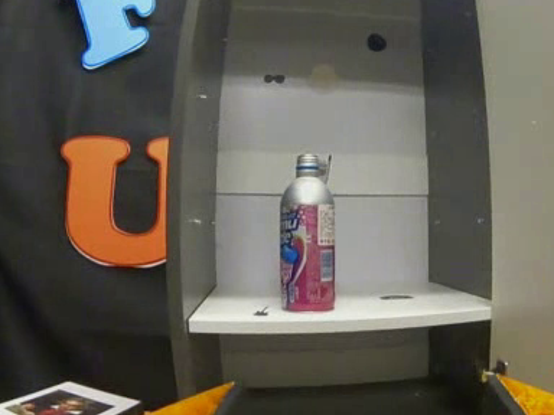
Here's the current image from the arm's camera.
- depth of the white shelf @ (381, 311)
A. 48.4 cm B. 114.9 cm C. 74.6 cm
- A
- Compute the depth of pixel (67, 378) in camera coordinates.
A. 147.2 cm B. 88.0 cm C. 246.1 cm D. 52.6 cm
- B
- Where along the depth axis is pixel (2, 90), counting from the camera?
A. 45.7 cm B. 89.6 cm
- B
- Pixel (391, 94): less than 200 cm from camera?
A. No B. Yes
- B
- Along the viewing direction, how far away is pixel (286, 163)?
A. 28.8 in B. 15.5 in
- A
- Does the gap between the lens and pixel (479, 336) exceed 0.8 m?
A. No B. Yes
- A
